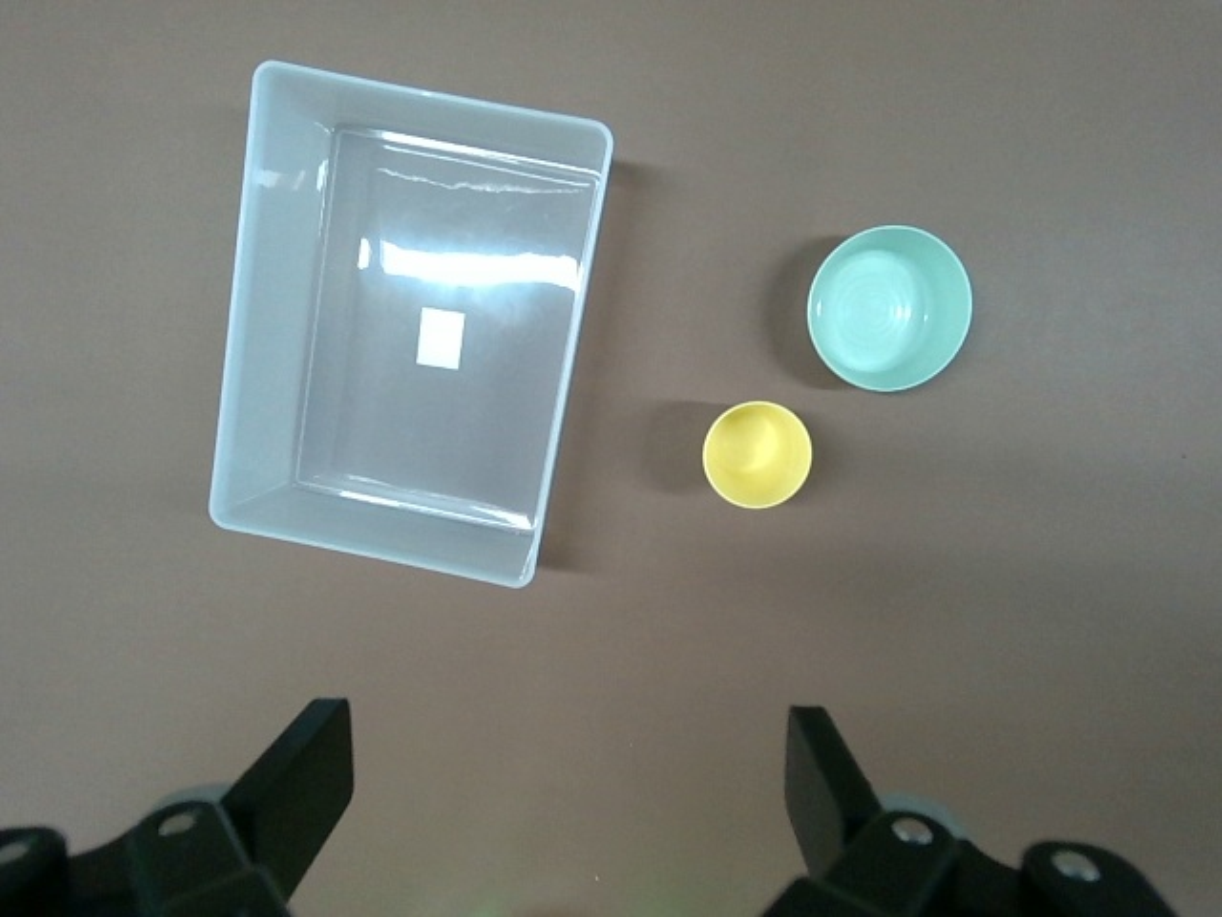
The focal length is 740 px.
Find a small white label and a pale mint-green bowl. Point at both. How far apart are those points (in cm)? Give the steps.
Small white label: at (440, 348), depth ≈ 60.5 cm
Pale mint-green bowl: at (888, 310), depth ≈ 58.4 cm
Gap in the image plane ≈ 36.1 cm
Depth gap = 60.5 - 58.4 = 2.1 cm
Total distance = sqrt(gap in the image plane^2 + depth gap^2) = sqrt(36.1^2 + 2.1^2) = 36.2 cm
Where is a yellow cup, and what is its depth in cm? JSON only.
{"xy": [757, 447], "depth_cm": 60.3}
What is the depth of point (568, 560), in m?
0.63
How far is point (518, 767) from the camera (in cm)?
66.0
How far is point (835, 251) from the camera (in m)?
0.54
